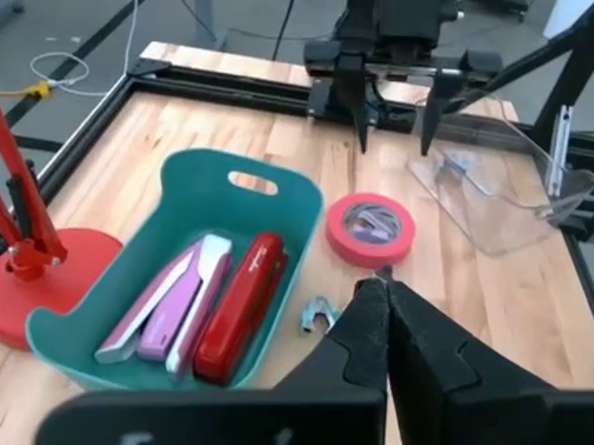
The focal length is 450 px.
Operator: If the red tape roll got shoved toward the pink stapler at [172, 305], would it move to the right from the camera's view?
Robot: no
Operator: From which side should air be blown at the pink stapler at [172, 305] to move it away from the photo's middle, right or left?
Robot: right
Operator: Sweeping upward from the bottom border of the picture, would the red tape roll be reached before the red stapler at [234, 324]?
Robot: no
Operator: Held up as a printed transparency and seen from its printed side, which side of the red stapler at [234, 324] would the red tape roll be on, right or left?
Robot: right
